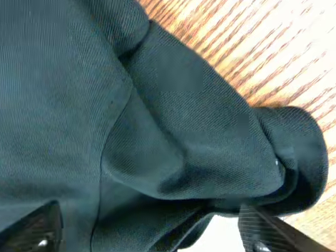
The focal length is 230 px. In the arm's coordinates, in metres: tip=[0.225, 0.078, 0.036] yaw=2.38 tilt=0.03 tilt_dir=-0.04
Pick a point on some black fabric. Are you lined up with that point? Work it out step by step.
Black fabric: at (200, 143)
Where the gripper would land: (157, 162)
Gap right in the picture ≈ 0.023 m
Gap up in the picture ≈ 0.011 m
Picture right, in the arm's axes = (cos(yaw), sin(yaw)) = (cos(2.38), sin(2.38)) = (-0.724, 0.690)
Picture up, in the arm's axes = (-sin(yaw), cos(yaw)) = (-0.690, -0.724)
Move = gap right * picture right + gap up * picture up = 0.023 * (-0.724, 0.690) + 0.011 * (-0.690, -0.724) = (-0.024, 0.008) m
Target = tip + move = (0.225, 0.078) + (-0.024, 0.008) = (0.201, 0.086) m
Distance to move = sqrt((-0.024)^2 + 0.008^2) = 0.025 m
Lined up (within 0.02 m)? 0.025 >= 0.02, so no
